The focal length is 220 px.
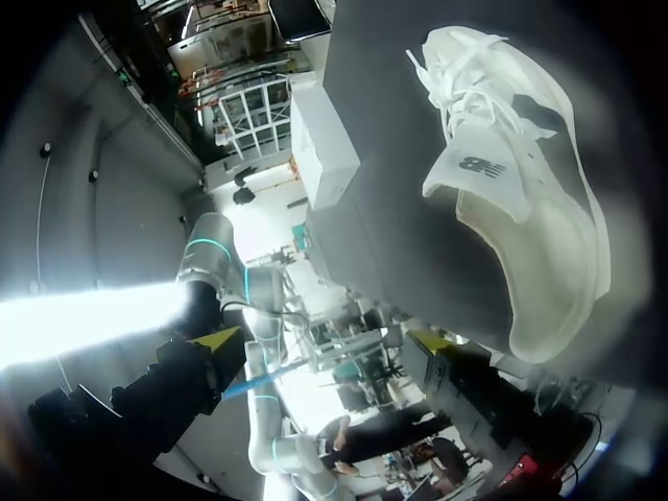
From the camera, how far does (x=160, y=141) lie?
109.85 inches

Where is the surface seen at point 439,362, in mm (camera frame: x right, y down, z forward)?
(43, 42, 69)

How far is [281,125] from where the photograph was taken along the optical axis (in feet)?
13.552

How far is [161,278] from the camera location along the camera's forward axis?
9.260 feet

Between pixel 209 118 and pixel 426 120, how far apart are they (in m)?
5.283

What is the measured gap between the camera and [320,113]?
0.508 metres

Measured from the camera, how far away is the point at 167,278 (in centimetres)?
300.8

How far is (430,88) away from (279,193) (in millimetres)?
5124

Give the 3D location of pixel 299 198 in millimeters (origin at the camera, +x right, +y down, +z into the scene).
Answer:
(-639, -1251, 4953)

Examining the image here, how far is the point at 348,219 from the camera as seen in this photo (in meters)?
0.807

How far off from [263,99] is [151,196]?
261.2 cm

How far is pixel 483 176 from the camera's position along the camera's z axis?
76 mm

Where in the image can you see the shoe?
[521,239]

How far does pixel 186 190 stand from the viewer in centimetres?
442.2

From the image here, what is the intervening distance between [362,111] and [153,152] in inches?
163.64

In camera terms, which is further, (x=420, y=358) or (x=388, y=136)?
(x=388, y=136)

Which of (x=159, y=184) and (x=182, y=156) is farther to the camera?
(x=182, y=156)

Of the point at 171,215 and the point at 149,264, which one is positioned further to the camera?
the point at 171,215
